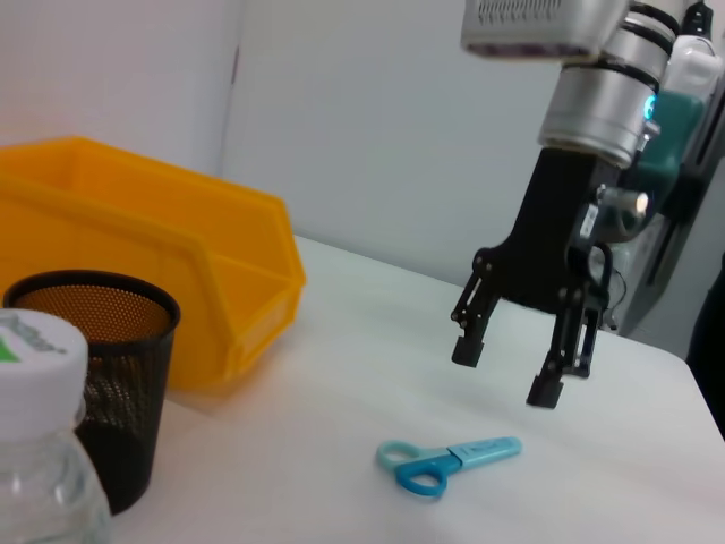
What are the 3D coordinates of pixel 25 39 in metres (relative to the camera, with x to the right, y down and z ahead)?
(-0.230, -0.165, 0.487)

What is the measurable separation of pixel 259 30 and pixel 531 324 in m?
0.47

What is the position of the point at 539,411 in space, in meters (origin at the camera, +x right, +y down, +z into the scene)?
(0.155, 0.115, 0.580)

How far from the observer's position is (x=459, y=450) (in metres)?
0.48

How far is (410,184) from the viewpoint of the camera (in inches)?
33.17

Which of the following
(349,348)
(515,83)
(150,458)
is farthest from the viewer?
(515,83)

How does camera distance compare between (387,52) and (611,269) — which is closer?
(387,52)

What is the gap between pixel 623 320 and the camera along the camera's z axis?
1998 mm

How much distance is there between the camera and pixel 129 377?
0.33 m

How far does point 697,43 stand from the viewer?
1.79 meters

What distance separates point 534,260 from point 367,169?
1.495 ft

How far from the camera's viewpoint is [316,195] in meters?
0.88

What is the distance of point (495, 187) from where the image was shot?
820 millimetres

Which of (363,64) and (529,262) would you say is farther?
(363,64)

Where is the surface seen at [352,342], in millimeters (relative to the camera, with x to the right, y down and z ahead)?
(-1, 61, 620)

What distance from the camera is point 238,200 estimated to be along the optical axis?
54.7cm

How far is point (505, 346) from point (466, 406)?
154 millimetres

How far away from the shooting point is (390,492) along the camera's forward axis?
1.410 ft

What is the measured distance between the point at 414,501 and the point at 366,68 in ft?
1.78

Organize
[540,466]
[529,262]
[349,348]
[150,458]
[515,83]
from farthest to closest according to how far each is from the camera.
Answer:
[515,83]
[349,348]
[540,466]
[529,262]
[150,458]

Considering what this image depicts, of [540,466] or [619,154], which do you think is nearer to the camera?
[619,154]

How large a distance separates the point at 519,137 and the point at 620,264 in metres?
1.17

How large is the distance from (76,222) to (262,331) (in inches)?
5.64
